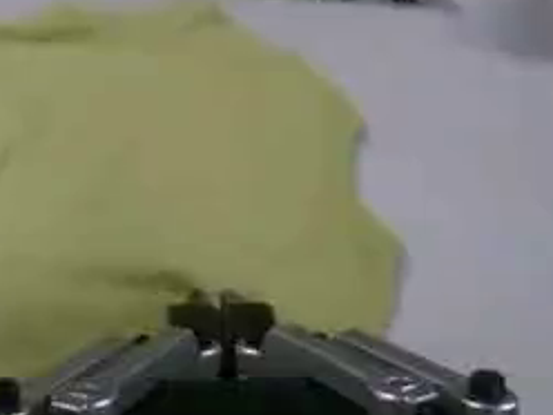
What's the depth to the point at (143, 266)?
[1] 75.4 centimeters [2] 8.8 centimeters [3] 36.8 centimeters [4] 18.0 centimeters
[3] 36.8 centimeters
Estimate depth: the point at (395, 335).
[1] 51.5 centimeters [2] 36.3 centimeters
[2] 36.3 centimeters
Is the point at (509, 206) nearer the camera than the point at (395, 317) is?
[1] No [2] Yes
[1] No
